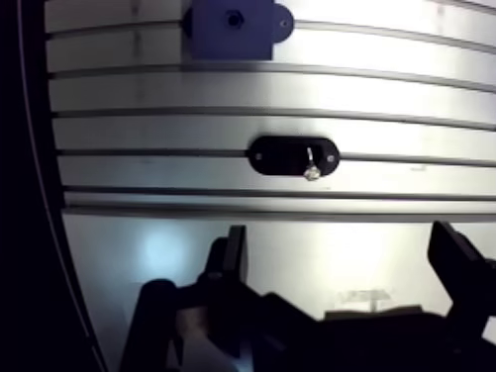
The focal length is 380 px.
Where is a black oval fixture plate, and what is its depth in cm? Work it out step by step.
Position in the image: (276, 154)
Edges: (247, 156), (340, 156)
Size in the image = 340 − 247 = 93 px
True size ≈ 10.6 cm
Distance = focal length × true size ÷ size in the image = 380 × 10.6 ÷ 93 = 43.3 cm
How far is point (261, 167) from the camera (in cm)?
43.1
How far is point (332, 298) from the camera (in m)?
0.51
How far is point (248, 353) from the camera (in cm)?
10.6
